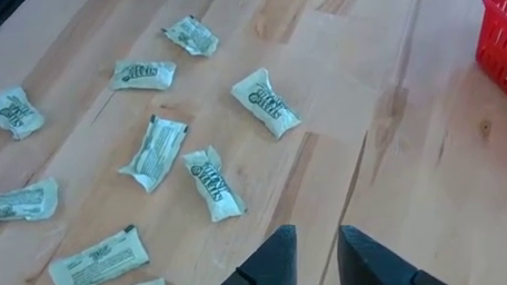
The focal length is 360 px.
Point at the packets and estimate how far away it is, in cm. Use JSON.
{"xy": [212, 183], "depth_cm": 24.5}
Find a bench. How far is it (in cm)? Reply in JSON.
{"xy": [448, 241], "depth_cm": 23.2}
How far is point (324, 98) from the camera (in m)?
0.287
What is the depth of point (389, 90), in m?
0.287
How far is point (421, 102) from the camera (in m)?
0.281
